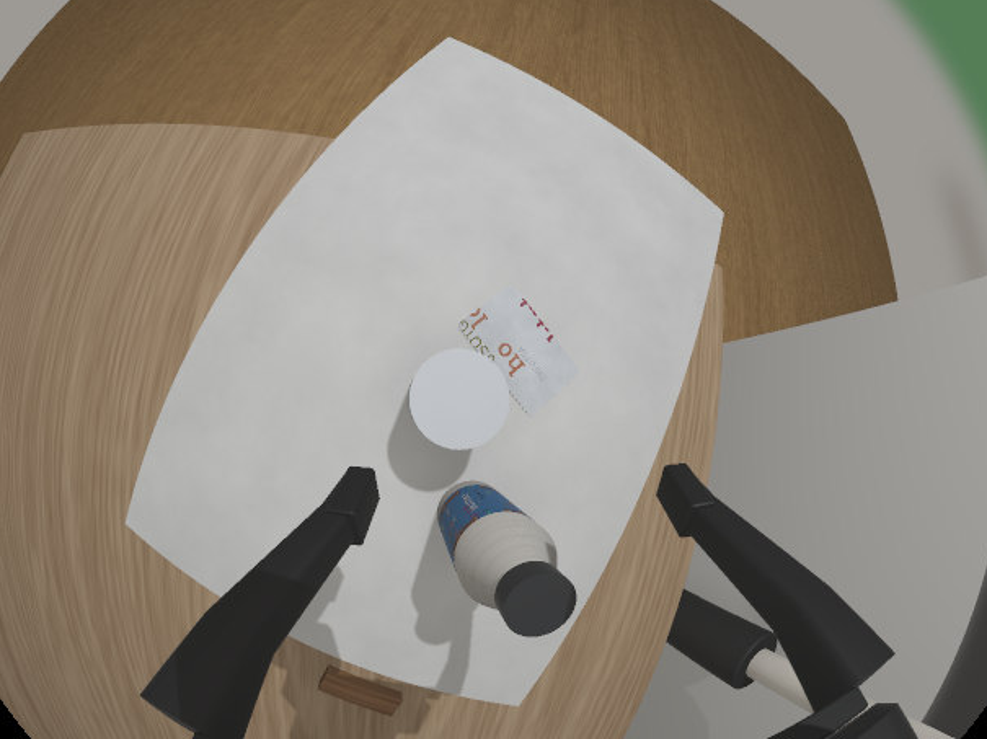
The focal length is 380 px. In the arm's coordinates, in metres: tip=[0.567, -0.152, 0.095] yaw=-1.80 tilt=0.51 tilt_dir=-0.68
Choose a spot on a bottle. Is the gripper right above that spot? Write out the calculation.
Bottle: at (504, 558)
Spot straight below the gripper: (449, 439)
Offset right in the picture ≈ 0.007 m
Offset up in the picture ≈ -0.040 m
Picture right, in the arm's axes = (cos(yaw), sin(yaw)) = (cos(-1.80), sin(-1.80)) = (-0.227, -0.974)
Picture up, in the arm's axes = (-sin(yaw), cos(yaw)) = (0.974, -0.227)
Move = offset right × picture right + offset up × picture up = 0.007 × (-0.227, -0.974) + (-0.040) × (0.974, -0.227) = (-0.041, 0.002) m
Goal = tip + move = (0.567, -0.152) + (-0.041, 0.002) = (0.526, -0.150) m
Distance to move = √((-0.041)² + 0.002²) = 0.041 m
Lined up (within 0.02 m)? 0.041 ≥ 0.02, so no
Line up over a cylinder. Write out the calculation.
Cylinder: at (459, 398)
Spot straight below the gripper: (449, 439)
Offset right in the picture ≈ -0.003 m
Offset up in the picture ≈ 0.028 m
Picture right, in the arm's axes = (cos(yaw), sin(yaw)) = (cos(-1.80), sin(-1.80)) = (-0.227, -0.974)
Picture up, in the arm's axes = (-sin(yaw), cos(yaw)) = (0.974, -0.227)
Move = offset right × picture right + offset up × picture up = -0.003 × (-0.227, -0.974) + 0.028 × (0.974, -0.227) = (0.028, -0.003) m
Goal = tip + move = (0.567, -0.152) + (0.028, -0.003) = (0.595, -0.155) m
Distance to move = √(0.028² + (-0.003)²) = 0.028 m
Lined up before moving (within 0.02 m)? 0.028 ≥ 0.02, so no
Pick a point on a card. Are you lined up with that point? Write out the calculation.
Card: at (519, 348)
Spot straight below the gripper: (449, 439)
Offset right in the picture ≈ 0.050 m
Offset up in the picture ≈ 0.066 m
Picture right, in the arm's axes = (cos(yaw), sin(yaw)) = (cos(-1.80), sin(-1.80)) = (-0.227, -0.974)
Picture up, in the arm's axes = (-sin(yaw), cos(yaw)) = (0.974, -0.227)
Move = offset right × picture right + offset up × picture up = 0.050 × (-0.227, -0.974) + 0.066 × (0.974, -0.227) = (0.053, -0.064) m
Goal = tip + move = (0.567, -0.152) + (0.053, -0.064) = (0.620, -0.216) m
Distance to move = √(0.053² + (-0.064)²) = 0.083 m
Lined up (within 0.02 m)? 0.083 ≥ 0.02, so no
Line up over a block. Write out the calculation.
Block: at (359, 690)
Spot straight below the gripper: (449, 439)
Offset right in the picture ≈ -0.078 m
Offset up in the picture ≈ -0.209 m
Picture right, in the arm's axes = (cos(yaw), sin(yaw)) = (cos(-1.80), sin(-1.80)) = (-0.227, -0.974)
Picture up, in the arm's axes = (-sin(yaw), cos(yaw)) = (0.974, -0.227)
Move = offset right × picture right + offset up × picture up = -0.078 × (-0.227, -0.974) + (-0.209) × (0.974, -0.227) = (-0.186, 0.123) m
Goal = tip + move = (0.567, -0.152) + (-0.186, 0.123) = (0.381, -0.029) m
Distance to move = √((-0.186)² + 0.123²) = 0.223 m
Lined up before moving (within 0.02 m)? 0.223 ≥ 0.02, so no
